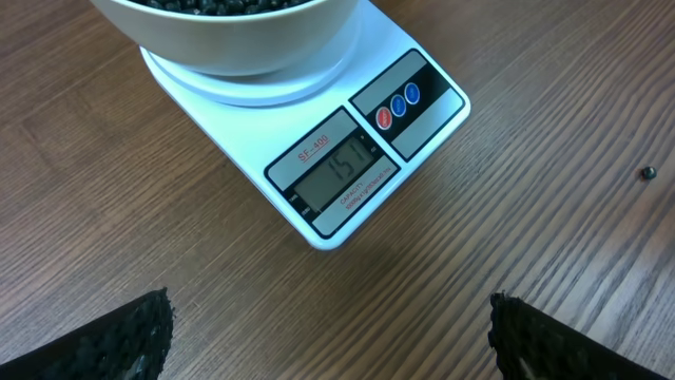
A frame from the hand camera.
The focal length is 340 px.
Q: In this picture, how far from the camera is the spot at (159, 73)?
A: 21.1 cm.
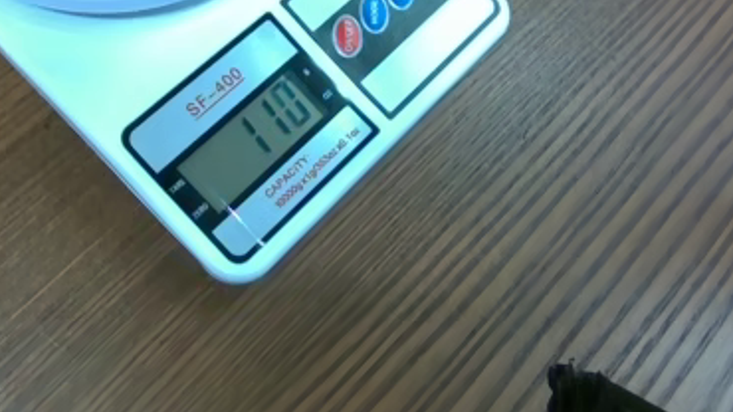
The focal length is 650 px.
Q: In this picture, how far from the camera is the spot at (365, 32)?
A: 22.6 cm.
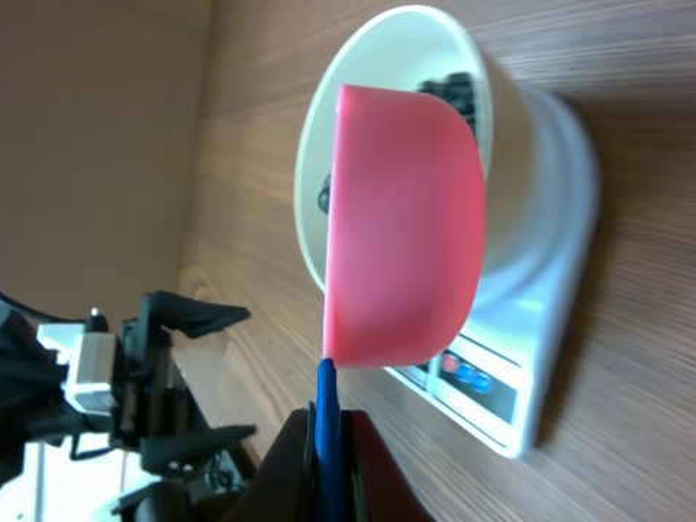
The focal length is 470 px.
Q: In this picture, how far from the camera is the spot at (432, 47)?
A: 27.6 cm.
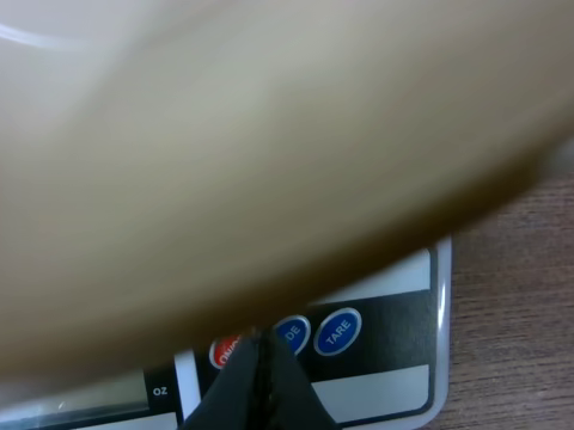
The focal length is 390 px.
Q: In this picture, how far from the camera is the spot at (460, 73)?
A: 13.1 cm.
